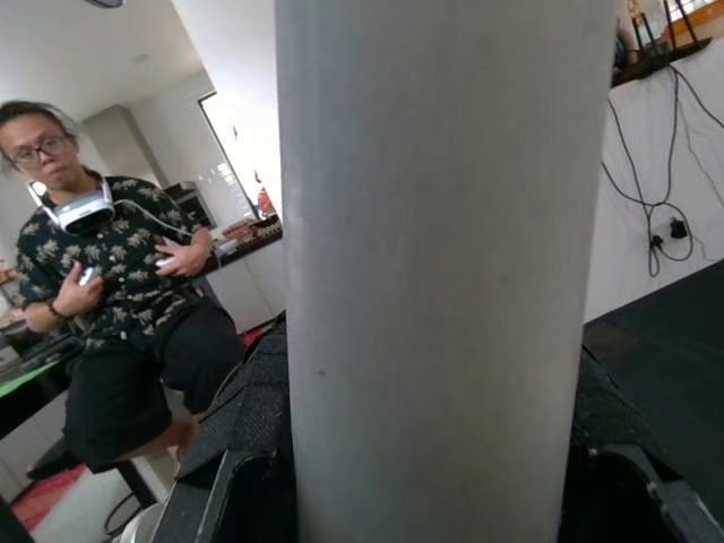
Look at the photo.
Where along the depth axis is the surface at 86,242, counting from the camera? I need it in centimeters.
Roughly 130.1 centimeters.

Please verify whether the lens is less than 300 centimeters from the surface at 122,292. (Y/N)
Y.

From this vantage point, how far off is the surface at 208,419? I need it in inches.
2.6 inches from the camera.

